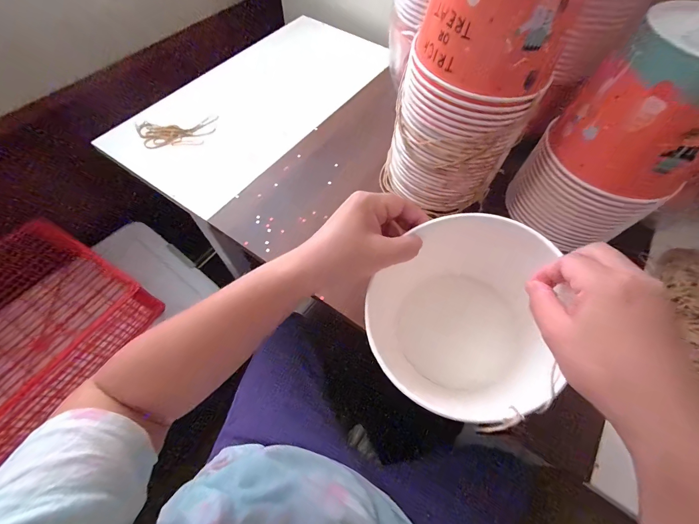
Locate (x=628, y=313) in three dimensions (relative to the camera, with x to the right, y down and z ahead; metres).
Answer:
(0.159, 0.029, 0.174)

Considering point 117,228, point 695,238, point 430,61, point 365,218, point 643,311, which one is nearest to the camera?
point 643,311

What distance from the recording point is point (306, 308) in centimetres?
55.8

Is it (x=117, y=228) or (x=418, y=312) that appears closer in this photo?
(x=418, y=312)

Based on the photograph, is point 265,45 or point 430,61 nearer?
point 430,61

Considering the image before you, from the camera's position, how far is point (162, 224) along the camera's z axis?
3.242 ft

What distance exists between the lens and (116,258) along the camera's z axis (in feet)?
3.077

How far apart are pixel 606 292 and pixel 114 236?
43.66 inches

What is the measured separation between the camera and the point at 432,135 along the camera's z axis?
0.385 m

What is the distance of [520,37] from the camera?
27.8 centimetres

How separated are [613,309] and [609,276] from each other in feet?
0.067

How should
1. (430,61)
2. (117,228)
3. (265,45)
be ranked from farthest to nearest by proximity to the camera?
(117,228), (265,45), (430,61)

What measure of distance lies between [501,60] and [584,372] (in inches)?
11.14

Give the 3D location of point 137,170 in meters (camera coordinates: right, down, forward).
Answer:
(-0.356, -0.153, 0.524)

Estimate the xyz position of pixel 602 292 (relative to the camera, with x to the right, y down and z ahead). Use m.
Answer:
(0.154, 0.018, 0.186)

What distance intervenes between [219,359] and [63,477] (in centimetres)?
11.5

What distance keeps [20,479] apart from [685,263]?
71.3 cm

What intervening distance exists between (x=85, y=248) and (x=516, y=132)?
1.029 metres

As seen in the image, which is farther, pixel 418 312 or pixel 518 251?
pixel 418 312

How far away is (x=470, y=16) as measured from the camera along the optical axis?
0.285m

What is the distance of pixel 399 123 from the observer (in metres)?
0.426

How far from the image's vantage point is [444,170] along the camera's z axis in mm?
411

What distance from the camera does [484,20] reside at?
28.1 centimetres
